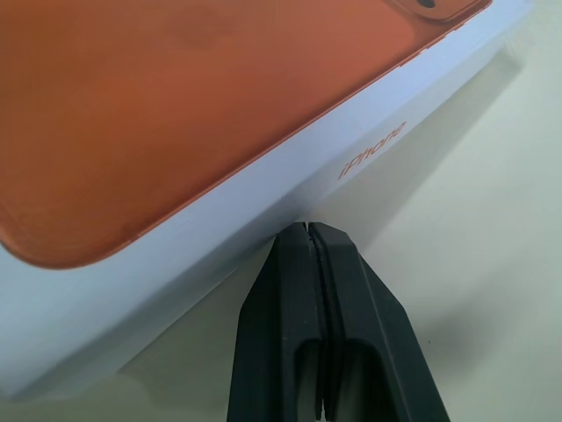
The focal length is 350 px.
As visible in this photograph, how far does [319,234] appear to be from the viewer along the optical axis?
77 millimetres

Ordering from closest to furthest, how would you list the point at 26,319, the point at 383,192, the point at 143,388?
the point at 26,319, the point at 143,388, the point at 383,192

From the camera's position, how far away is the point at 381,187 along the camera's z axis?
113mm

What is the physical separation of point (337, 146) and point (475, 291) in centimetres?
6.6

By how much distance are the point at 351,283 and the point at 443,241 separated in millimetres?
57

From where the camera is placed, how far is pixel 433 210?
11.2 cm

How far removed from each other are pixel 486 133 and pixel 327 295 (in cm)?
10.4

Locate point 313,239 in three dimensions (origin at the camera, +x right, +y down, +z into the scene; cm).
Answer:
(0.8, 0.6, 7.8)

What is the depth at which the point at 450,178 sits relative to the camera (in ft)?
0.386

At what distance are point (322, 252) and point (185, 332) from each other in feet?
0.131

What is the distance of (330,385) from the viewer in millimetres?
62

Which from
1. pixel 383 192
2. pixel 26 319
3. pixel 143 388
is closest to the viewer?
pixel 26 319

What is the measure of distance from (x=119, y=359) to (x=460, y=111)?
138mm

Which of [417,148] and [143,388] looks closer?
[143,388]

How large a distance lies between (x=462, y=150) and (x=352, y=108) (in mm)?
69

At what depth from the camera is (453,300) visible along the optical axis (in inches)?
3.92

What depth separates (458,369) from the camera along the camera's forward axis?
0.302 ft

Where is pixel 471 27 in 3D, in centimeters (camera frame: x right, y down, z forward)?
(5.7, -5.3, 9.9)

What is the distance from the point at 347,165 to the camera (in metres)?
0.089

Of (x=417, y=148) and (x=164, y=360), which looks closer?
(x=164, y=360)

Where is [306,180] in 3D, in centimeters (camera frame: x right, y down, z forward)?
(0.6, -0.6, 7.2)

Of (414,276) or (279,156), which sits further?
(414,276)

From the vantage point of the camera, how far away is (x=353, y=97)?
7.7 centimetres
